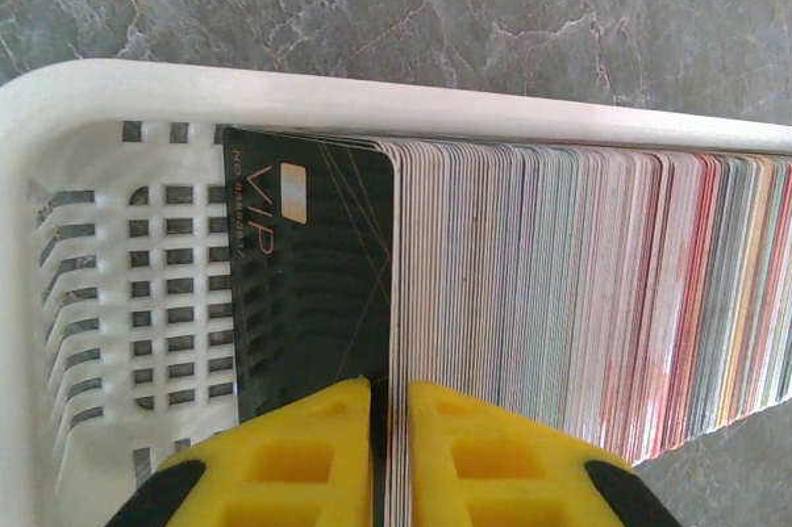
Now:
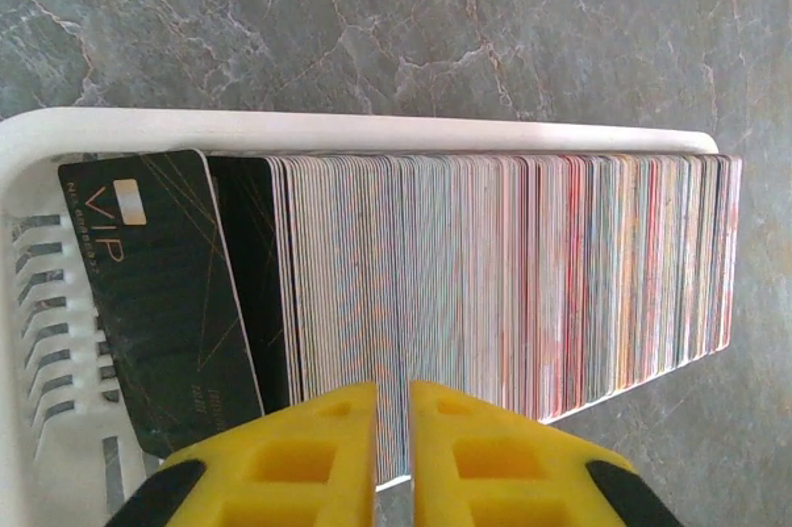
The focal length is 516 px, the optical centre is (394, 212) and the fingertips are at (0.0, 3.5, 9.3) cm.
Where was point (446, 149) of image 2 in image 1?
[561, 138]
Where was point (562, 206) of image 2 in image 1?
[690, 215]
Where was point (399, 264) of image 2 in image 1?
[510, 279]
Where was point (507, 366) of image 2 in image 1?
[610, 400]
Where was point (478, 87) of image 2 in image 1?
[574, 64]
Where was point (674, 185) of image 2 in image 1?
out of view
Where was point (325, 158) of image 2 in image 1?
[439, 146]
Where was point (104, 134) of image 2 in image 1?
[165, 97]
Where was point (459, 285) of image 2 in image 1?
[572, 305]
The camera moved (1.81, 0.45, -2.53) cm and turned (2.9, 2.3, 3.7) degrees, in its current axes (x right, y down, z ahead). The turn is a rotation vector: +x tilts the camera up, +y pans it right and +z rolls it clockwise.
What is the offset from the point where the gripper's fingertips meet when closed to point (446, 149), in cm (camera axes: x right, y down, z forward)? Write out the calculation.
Same point in image 1: (561, 138)
Lens distortion: small
With the camera's turn undone = (561, 138) rotated by (-2.9, -2.3, -3.7) degrees = (533, 155)
Shift in x = 533 - 446 = 87 px
Pixels from centre = 533 - 394 = 139 px
Depth = (focal length × move right - pixels from centre × move ahead) / shift = (516 × 1.81 - 139 × (-2.53)) / 87 = (933.96 - (-351.67)) / 87 = 1285.63 / 87 = 14.8 cm
Right of the camera = (x - centre x) × depth / focal length = (446 - 394) × 14.8 / 516 = 1.5 cm
Down from the camera = (y - centre y) × depth / focal length = (149 - 212) × 14.8 / 516 = -1.8 cm
From the fingertips = (right, down, depth) - fingertips = (1.5, -1.8, 14.8) - (0.0, 3.5, 9.3) = (1.5, -5.3, 5.5) cm
Would the fingertips close on that exact spot? no
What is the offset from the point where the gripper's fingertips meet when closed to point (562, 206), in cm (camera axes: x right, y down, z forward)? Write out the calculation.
Same point in image 1: (690, 215)
Lens distortion: small
With the camera's turn undone = (690, 215) rotated by (-2.9, -2.3, -3.7) degrees = (664, 223)
Shift in x = 664 - 562 = 102 px
Pixels from centre = 664 - 394 = 270 px
Depth = (focal length × move right - pixels from centre × move ahead) / shift = (516 × 1.81 - 270 × (-2.53)) / 102 = (933.96 - (-683.1)) / 102 = 1617.06 / 102 = 15.9 cm
Right of the camera = (x - centre x) × depth / focal length = (562 - 394) × 15.9 / 516 = 5.2 cm
Down from the camera = (y - centre y) × depth / focal length = (206 - 212) × 15.9 / 516 = -0.2 cm
From the fingertips = (right, down, depth) - fingertips = (5.2, -0.2, 15.9) - (0.0, 3.5, 9.3) = (5.2, -3.7, 6.6) cm
Would the fingertips close on that exact spot? no
